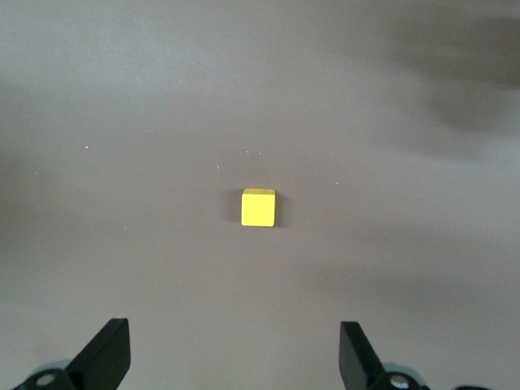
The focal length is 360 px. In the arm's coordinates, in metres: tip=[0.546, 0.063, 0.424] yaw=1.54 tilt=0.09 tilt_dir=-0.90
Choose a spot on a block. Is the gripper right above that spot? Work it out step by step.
Block: pixel (258, 208)
Going straight down, the gripper lands at: (270, 195)
Gap right in the picture ≈ -0.017 m
Gap up in the picture ≈ -0.022 m
Picture right, in the arm's axes = (cos(yaw), sin(yaw)) = (cos(1.54), sin(1.54)) = (0.031, 1.000)
Picture up, in the arm's axes = (-sin(yaw), cos(yaw)) = (-1.000, 0.031)
Move = gap right * picture right + gap up * picture up = -0.017 * (0.031, 1.000) + (-0.022) * (-1.000, 0.031) = (0.021, -0.018) m
Target = tip + move = (0.546, 0.063) + (0.021, -0.018) = (0.567, 0.045) m
Distance to move = sqrt(0.021^2 + (-0.018)^2) = 0.028 m
Lined up (within 0.02 m)? 0.028 >= 0.02, so no
